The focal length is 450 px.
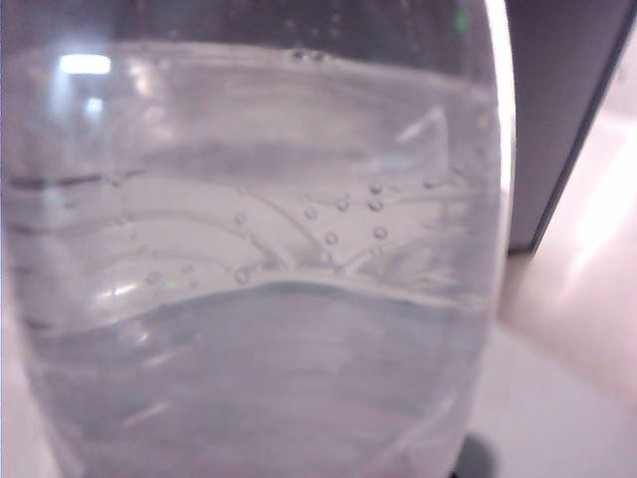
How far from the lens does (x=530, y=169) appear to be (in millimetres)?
2160

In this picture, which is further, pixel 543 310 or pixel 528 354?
pixel 543 310

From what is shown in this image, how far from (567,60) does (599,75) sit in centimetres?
30.4

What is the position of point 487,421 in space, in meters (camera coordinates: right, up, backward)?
(0.111, -0.125, -0.309)

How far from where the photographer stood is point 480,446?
289 millimetres

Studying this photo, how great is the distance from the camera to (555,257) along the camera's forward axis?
2.494 meters

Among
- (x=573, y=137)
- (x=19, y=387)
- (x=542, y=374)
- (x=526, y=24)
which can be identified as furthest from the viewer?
(x=573, y=137)

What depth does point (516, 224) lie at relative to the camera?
7.659 feet

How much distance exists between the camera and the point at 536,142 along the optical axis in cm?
208.6

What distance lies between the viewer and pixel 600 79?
2.109 metres

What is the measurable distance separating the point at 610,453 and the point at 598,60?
2.226 metres

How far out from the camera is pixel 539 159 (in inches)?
85.18

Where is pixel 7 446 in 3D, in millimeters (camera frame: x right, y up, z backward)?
(-165, -109, -234)

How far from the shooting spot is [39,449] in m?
0.236

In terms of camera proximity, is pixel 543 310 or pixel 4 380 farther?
pixel 543 310

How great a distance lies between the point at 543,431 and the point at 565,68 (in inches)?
79.95

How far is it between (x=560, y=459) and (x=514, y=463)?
0.035 meters
